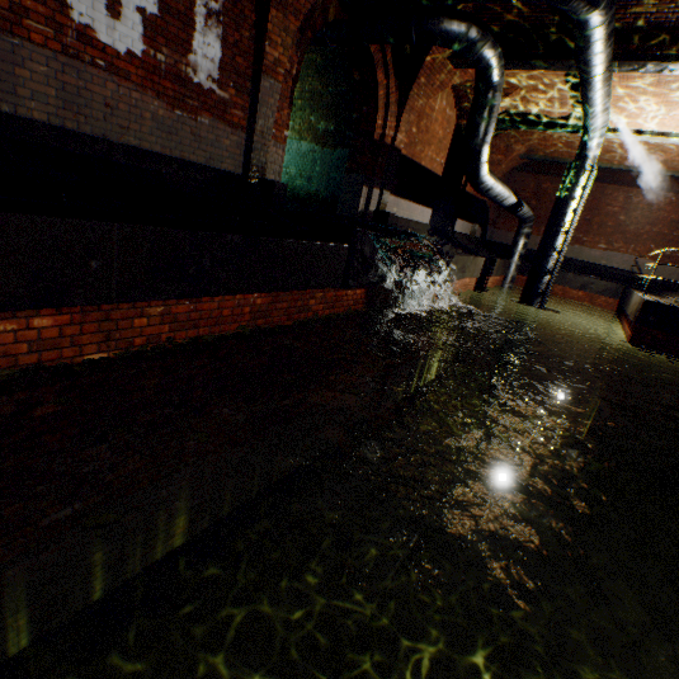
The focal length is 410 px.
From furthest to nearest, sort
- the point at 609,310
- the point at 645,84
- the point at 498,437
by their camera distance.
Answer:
the point at 609,310 > the point at 498,437 > the point at 645,84

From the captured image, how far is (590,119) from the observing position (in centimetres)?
1079

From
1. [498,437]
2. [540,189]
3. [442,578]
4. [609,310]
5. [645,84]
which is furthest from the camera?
[540,189]

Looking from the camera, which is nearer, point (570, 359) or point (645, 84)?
point (645, 84)

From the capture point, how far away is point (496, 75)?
8599 mm

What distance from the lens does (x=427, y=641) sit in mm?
5992

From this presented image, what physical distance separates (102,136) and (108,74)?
71 centimetres

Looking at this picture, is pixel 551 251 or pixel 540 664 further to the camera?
pixel 551 251

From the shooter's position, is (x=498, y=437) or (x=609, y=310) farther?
(x=609, y=310)

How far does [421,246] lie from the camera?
10.2 meters

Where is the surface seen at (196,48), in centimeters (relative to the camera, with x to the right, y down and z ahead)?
(-201, -407, 585)

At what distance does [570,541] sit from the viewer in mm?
9008

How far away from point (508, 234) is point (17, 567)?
24622 mm

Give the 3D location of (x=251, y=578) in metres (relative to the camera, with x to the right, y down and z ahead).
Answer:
(-1.28, 3.50, 5.83)

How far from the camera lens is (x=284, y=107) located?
24.4ft

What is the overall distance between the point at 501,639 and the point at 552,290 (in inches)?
706

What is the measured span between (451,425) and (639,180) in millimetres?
16027

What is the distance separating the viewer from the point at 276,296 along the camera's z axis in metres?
5.52

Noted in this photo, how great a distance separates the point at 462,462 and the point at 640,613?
14.7 feet

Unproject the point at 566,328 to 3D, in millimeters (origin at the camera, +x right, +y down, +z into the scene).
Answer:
(11394, -540, 20349)

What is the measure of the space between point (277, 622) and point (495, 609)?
3819 mm

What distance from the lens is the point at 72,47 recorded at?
4688 mm

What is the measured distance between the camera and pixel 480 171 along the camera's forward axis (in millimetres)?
9815
